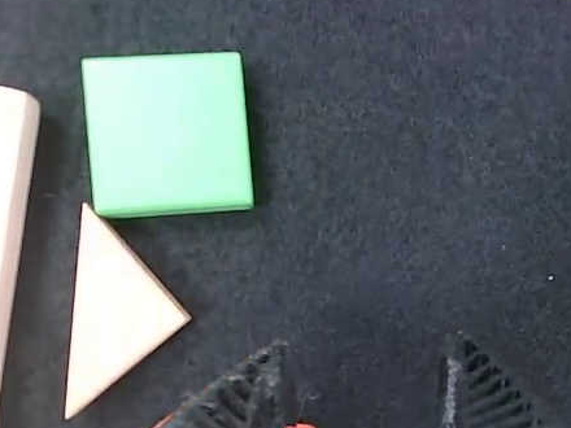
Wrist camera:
**Let me know the depth of the green square. (in centimeters)**
about 13.6 centimetres

**Can the hand, opened 2.3 centimetres, get around the green square?**
no

**Q: distance between the green square located at <165, 116> and the tan triangle located at <125, 314> (centimeters)?**
about 4.7 centimetres

